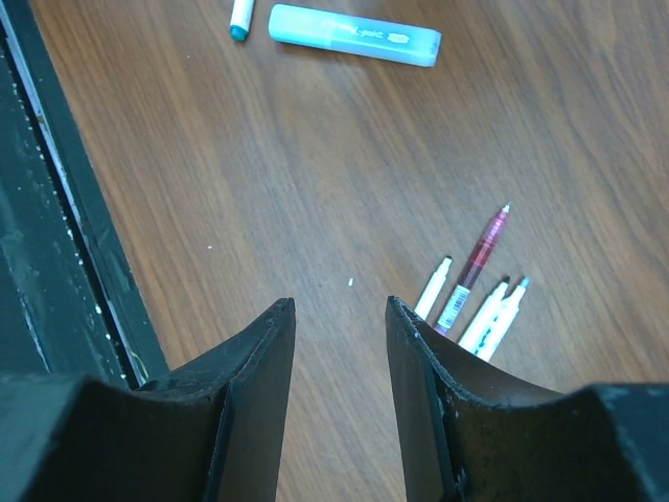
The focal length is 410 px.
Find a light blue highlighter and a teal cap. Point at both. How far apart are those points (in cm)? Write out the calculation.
Light blue highlighter: at (294, 25), depth ~ 28.0 cm
Teal cap: at (237, 33), depth ~ 29.6 cm
Difference across the image ~ 4.3 cm
Depth difference = 29.6 - 28.0 = 1.6 cm
Distance = sqrt(difference across the image**2 + depth difference**2) = sqrt(4.3**2 + 1.6**2) = 4.6 cm
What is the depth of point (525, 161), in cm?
27.5
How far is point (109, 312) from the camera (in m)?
0.33
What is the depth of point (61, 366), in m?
0.33
